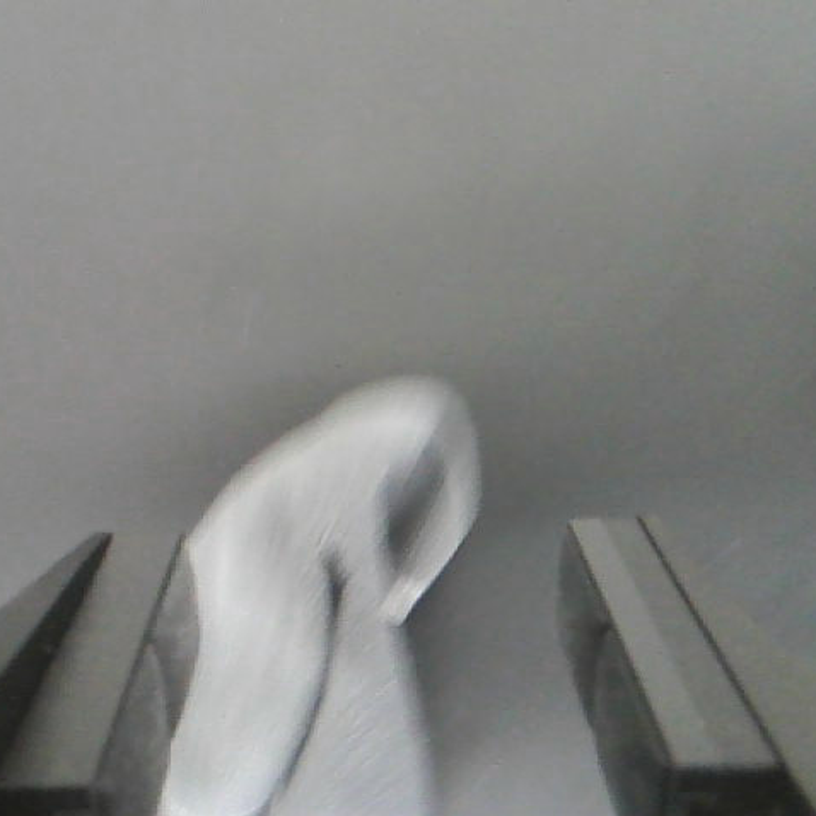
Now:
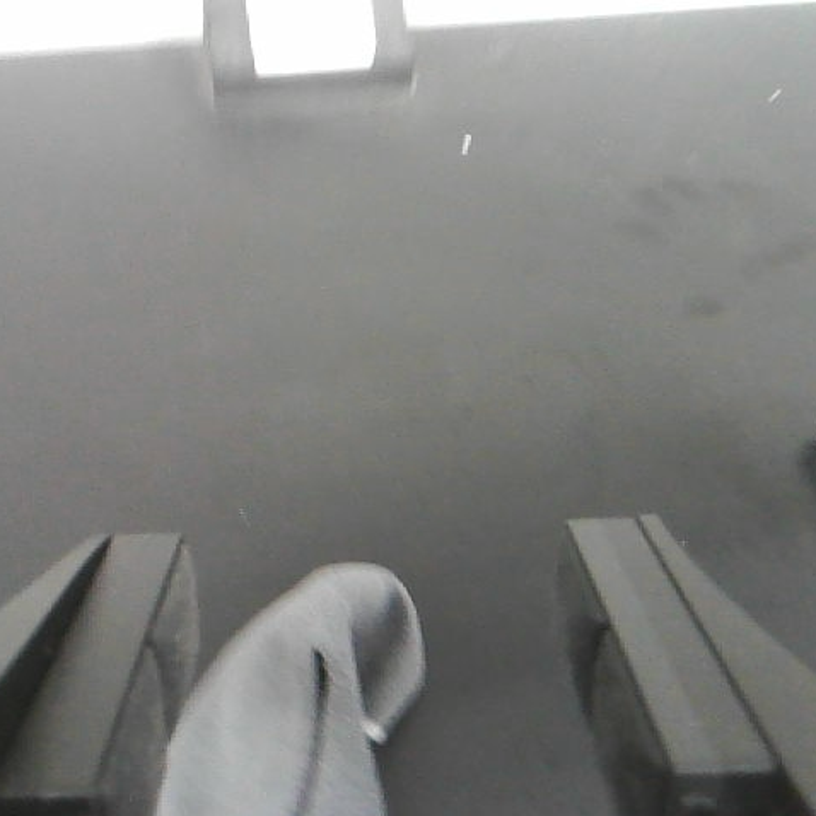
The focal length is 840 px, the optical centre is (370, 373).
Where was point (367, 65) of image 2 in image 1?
out of view
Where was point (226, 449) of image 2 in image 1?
[227, 229]
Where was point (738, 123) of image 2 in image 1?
out of view
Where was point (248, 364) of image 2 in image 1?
[256, 116]
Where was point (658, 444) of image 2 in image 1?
[769, 243]
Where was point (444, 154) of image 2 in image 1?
out of view
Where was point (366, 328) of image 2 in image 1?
[408, 73]
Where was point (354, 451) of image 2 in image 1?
[387, 238]
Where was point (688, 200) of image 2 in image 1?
out of view
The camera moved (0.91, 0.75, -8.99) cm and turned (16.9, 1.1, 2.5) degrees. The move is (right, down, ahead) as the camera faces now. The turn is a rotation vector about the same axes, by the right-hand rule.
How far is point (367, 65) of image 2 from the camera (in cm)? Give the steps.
In image 1: out of view, so can't triangulate
Depth by eye: about 63.9 cm
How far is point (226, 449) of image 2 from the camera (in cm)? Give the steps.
In image 1: (227, 229)
Lens distortion: small
Without the rotation = (227, 229) rotated by (-16.9, -1.1, -2.5) degrees = (210, 485)
Shift in y = 485 - 449 = 36 px
Pixels from centre = 485 - 373 = 112 px
Depth = (focal length * move down - pixels from centre * move ahead) / shift = (840 * 0.75 - 112 * (-8.99)) / 36 = (630 - (-1006.88)) / 36 = 1636.88 / 36 = 45.5 cm
